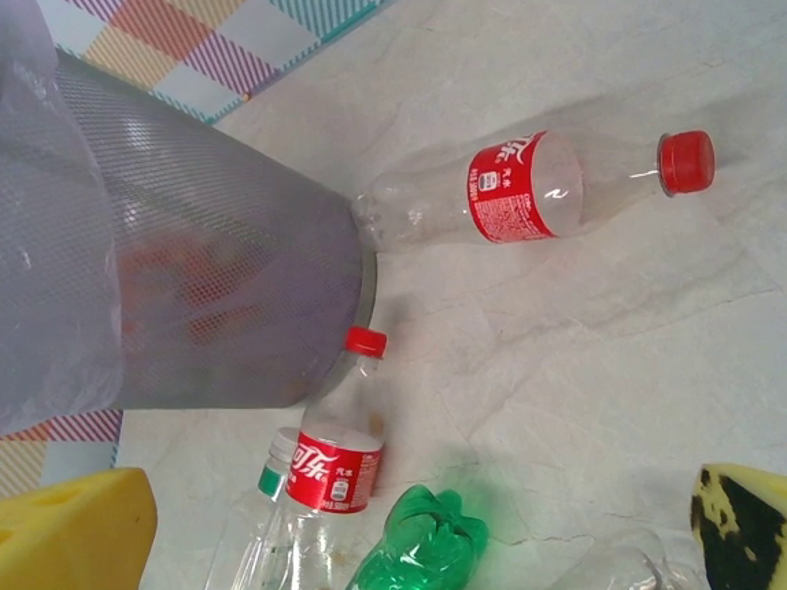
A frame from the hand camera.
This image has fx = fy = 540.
Question: Which half of the picture would contain the red cap at column 686, row 158, left or right, after a flip that keeps the left and right edges where they are?
1: left
2: right
Answer: 2

Question: Compared with the red cap at column 686, row 158, which side edge of the frame is the green bottle at column 421, row 564 closer to, right or left?
1: left
2: right
Answer: 1

